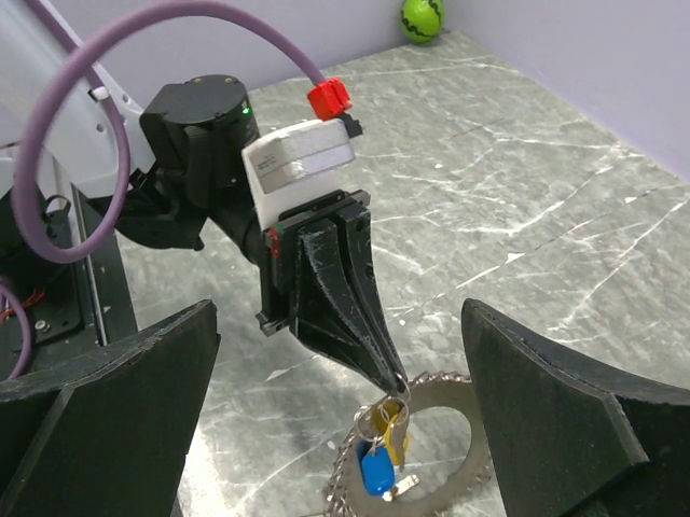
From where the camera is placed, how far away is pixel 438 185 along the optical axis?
1.900 feet

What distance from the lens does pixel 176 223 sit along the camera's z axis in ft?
1.031

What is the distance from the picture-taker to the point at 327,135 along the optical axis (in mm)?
214

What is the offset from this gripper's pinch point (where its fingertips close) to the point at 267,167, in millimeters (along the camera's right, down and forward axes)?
(-39, -64, 70)

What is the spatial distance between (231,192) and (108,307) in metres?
0.277

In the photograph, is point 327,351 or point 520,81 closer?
point 327,351

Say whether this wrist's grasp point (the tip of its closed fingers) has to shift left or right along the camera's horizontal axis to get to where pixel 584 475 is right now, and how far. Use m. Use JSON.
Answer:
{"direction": "right", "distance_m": 0.044}

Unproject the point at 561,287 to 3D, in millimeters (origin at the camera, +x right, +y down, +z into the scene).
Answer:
(234, 35, 474)

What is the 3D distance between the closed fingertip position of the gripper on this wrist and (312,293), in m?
0.127

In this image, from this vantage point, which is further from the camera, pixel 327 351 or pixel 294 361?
pixel 294 361

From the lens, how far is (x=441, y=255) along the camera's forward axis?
50.6 cm

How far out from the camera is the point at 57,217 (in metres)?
0.546

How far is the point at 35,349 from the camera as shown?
44.1cm

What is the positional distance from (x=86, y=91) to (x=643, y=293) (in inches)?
21.64

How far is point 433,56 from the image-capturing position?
0.791 meters

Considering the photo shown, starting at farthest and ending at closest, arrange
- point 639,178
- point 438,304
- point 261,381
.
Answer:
point 639,178
point 438,304
point 261,381

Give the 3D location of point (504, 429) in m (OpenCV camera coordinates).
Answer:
(0.039, 0.044, 0.108)

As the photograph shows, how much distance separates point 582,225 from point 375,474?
0.408 m

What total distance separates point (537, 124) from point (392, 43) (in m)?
0.365

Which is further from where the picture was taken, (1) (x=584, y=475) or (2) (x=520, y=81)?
(2) (x=520, y=81)

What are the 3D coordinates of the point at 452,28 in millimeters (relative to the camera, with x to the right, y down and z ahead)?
(202, -464, 857)

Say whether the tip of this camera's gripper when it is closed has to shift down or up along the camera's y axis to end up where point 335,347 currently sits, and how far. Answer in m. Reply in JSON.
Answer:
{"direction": "down", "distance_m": 0.044}

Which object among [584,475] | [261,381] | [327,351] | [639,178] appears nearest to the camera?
[584,475]

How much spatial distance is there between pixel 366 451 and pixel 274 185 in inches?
7.59

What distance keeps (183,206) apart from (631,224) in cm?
52.1

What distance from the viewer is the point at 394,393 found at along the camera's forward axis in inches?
10.90

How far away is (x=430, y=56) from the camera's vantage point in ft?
2.596
